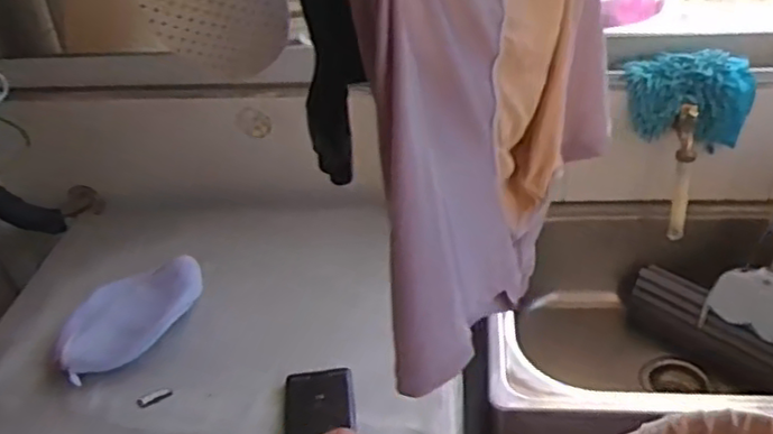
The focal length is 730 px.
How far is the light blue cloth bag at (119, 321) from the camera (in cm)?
93.7
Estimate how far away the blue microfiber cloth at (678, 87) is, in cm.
109.9
